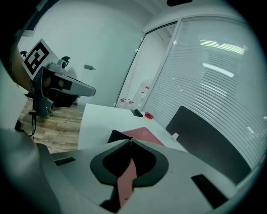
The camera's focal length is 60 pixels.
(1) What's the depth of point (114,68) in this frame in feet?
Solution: Approx. 4.0 feet
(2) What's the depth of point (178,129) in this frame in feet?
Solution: Approx. 1.4 feet
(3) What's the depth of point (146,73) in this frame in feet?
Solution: Approx. 6.1 feet
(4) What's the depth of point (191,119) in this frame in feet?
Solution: Approx. 1.1 feet
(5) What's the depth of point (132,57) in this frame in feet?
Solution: Approx. 4.1 feet
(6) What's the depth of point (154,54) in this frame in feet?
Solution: Approx. 5.2 feet
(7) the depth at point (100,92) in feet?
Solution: Approx. 4.4 feet
